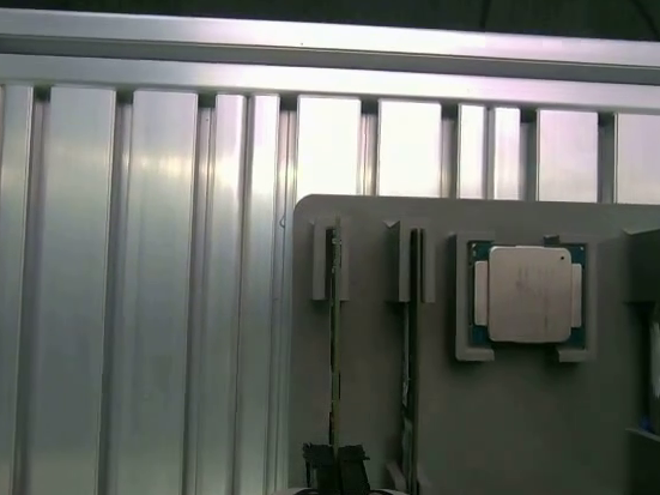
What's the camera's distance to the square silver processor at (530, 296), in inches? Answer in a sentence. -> The square silver processor at (530, 296) appears at a camera distance of 8.2in.
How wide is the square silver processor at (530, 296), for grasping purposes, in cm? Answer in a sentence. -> To grasp the square silver processor at (530, 296), the gripper must open about 4.1cm.
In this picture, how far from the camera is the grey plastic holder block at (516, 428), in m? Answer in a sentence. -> The camera sees the grey plastic holder block at (516, 428) at a depth of 0.219m.
